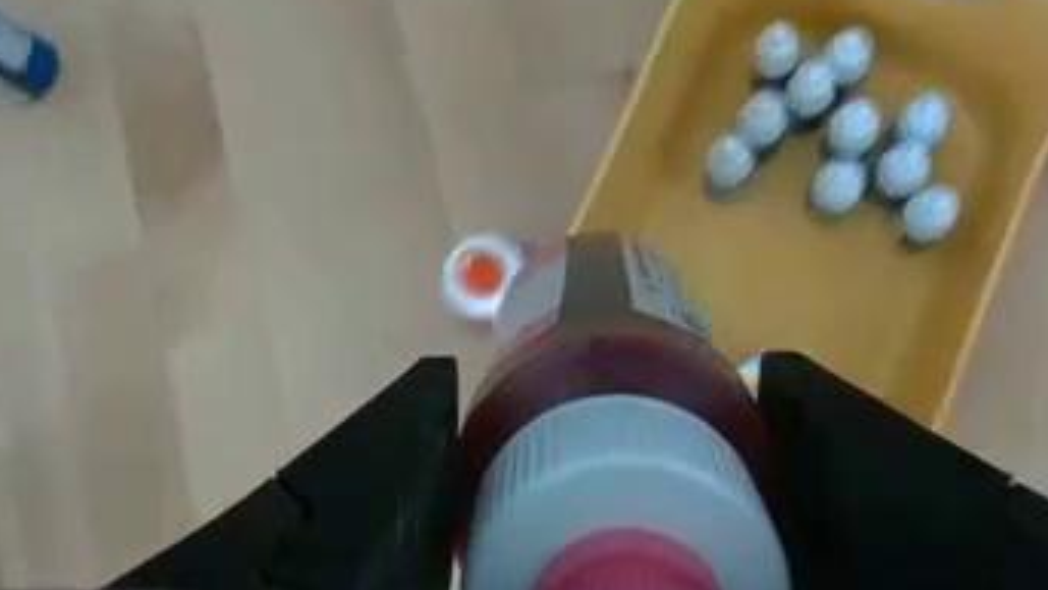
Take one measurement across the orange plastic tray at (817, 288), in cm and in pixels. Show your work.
Physical size ~ 14.8 cm
Edge pixels: (646, 66), (1015, 228)
Size in pixels = sqrt((1015 - 646)**2 + (228 - 66)**2) = 403 px
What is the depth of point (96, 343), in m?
0.45
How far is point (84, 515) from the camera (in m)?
0.43
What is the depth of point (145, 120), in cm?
46.9
